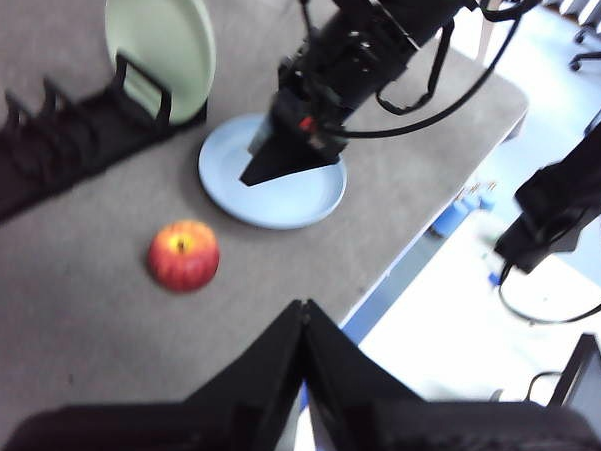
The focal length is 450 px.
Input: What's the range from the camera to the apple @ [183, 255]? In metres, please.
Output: 0.493 m.
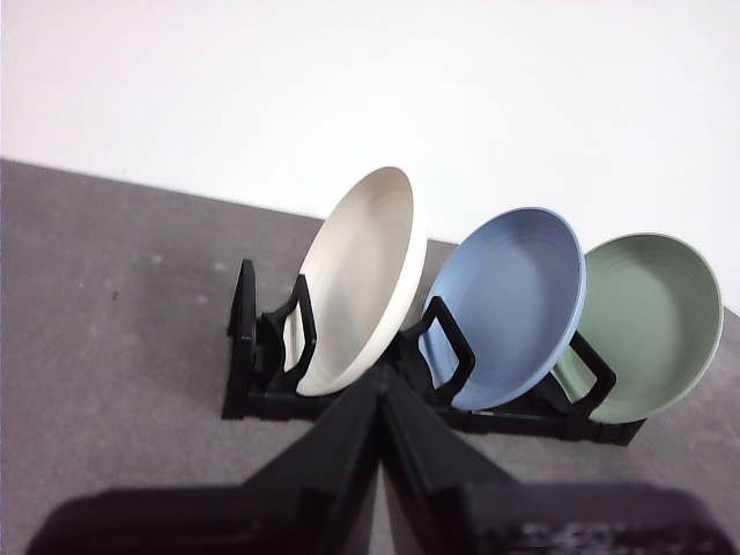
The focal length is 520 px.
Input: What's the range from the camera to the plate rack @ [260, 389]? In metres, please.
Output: 0.411 m.
